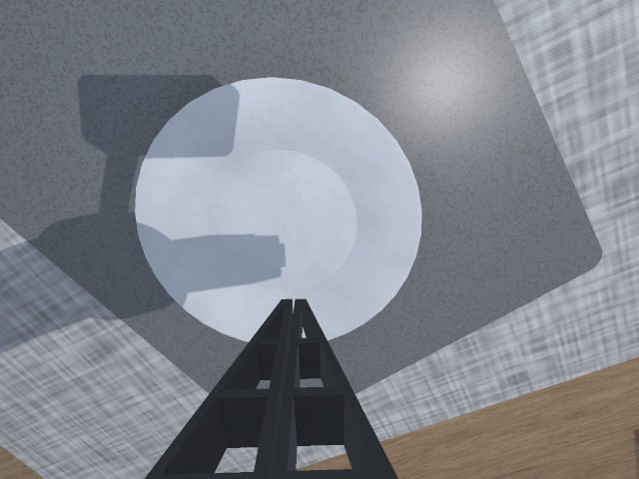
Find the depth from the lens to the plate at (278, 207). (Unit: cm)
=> Maybe 20.1 cm.
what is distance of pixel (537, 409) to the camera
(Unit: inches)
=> About 48.8 in from the camera.
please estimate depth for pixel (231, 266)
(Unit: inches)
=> Approximately 8.6 in.
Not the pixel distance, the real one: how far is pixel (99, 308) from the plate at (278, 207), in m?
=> ~0.156 m
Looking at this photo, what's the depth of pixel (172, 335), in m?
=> Estimated at 0.245 m.
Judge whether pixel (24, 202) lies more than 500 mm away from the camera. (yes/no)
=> no
